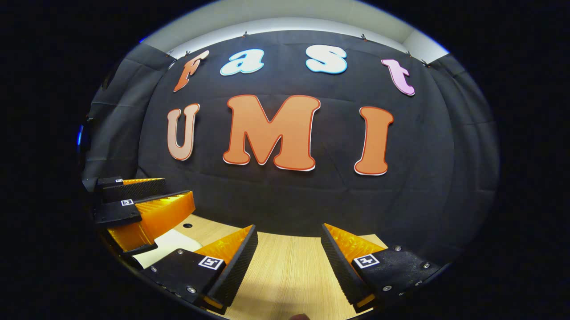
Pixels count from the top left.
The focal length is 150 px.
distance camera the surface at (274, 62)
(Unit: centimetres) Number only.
49.9
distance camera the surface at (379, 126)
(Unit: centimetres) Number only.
47.5
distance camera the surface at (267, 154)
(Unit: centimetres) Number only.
52.8
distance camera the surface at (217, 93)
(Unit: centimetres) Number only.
54.0
